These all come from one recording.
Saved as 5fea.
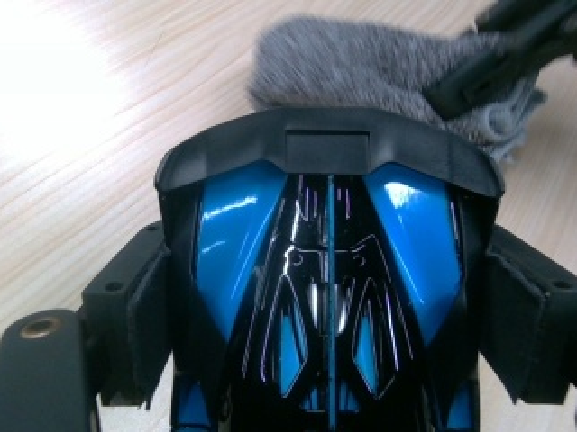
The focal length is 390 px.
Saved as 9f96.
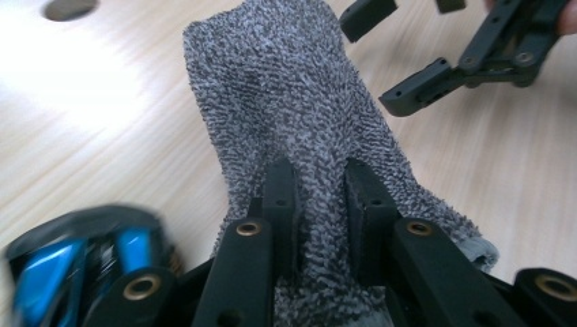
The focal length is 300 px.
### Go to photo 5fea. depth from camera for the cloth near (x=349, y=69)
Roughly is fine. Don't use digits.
Nine inches.

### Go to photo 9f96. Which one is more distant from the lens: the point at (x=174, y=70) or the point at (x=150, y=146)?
The point at (x=174, y=70).

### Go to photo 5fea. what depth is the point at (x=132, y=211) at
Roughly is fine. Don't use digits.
Eight inches.

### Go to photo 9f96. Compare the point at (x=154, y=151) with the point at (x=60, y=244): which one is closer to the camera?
The point at (x=60, y=244).

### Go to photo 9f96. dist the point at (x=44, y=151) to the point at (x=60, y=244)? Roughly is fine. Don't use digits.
Four inches.

